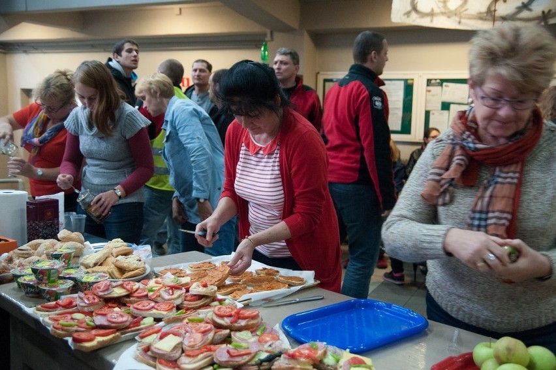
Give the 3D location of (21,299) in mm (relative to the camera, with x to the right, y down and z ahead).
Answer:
(-785, 351, 1530)

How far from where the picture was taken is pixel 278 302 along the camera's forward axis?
58.9 inches

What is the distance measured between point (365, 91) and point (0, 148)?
2080 mm

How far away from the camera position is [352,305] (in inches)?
57.9

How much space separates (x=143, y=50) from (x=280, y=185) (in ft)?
19.1

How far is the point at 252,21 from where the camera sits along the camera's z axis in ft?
19.0

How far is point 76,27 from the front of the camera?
7.04 metres

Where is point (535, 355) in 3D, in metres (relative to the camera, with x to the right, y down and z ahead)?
(0.53, 0.35, 1.02)

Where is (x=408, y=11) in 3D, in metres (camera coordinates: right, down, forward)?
(0.38, -0.50, 1.45)

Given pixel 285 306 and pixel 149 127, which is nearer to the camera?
pixel 285 306

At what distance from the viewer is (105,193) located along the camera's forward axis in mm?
2361

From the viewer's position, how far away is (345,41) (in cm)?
591

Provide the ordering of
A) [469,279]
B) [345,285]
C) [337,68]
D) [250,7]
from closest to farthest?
[469,279] < [345,285] < [250,7] < [337,68]

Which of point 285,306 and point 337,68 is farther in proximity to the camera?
point 337,68

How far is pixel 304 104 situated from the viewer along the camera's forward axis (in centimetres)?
388

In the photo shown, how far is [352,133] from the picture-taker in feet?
9.87

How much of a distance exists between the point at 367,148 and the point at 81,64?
1599 mm

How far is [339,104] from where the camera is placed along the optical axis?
3.02 m

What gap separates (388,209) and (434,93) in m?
2.90

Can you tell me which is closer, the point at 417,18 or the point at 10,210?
the point at 417,18

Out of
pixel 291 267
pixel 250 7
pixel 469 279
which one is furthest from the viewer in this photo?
pixel 250 7

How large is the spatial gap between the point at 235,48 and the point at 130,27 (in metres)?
1.50
